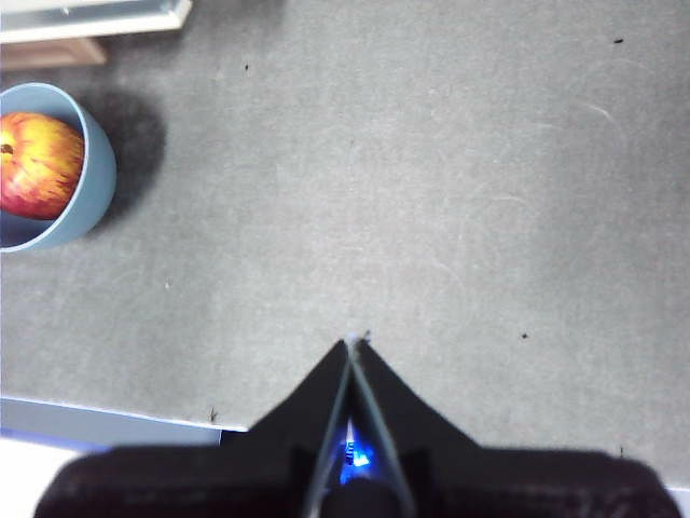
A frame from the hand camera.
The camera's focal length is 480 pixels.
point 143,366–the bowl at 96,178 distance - 13.5cm.
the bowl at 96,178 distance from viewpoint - 32.9cm.
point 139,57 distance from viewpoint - 38.9cm.
